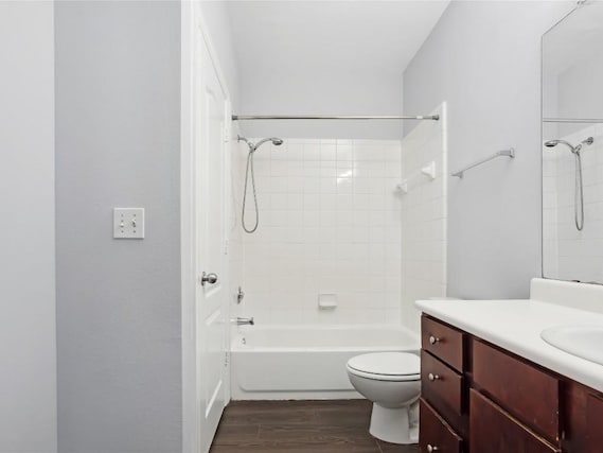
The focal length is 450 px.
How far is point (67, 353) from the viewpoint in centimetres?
164

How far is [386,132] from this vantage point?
12.5 feet

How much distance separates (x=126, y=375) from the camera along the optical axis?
1638mm

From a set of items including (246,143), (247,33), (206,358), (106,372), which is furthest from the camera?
(246,143)

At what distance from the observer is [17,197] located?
1.45 metres

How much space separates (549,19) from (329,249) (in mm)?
2300

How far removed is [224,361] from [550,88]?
7.03 feet

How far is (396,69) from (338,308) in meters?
2.01

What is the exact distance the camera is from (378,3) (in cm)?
271

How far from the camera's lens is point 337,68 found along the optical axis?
3.64 meters

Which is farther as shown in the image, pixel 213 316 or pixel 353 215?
pixel 353 215

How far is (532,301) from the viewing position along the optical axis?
5.56 feet

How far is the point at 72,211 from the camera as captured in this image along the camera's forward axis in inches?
64.5

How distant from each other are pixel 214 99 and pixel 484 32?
1.39 metres

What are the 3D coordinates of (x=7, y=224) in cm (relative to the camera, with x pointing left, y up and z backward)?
(94, 1, -140)

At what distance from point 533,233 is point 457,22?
1.43 m

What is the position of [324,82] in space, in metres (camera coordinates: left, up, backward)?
(-0.19, 1.21, -3.75)

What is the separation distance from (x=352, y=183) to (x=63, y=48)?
97.7 inches

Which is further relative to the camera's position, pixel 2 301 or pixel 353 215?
pixel 353 215

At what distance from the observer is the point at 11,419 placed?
55.8 inches

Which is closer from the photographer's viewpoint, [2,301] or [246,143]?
[2,301]

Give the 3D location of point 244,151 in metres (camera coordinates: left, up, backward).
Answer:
(0.47, 0.62, -3.64)

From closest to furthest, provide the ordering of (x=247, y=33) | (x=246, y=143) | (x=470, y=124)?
(x=470, y=124) → (x=247, y=33) → (x=246, y=143)
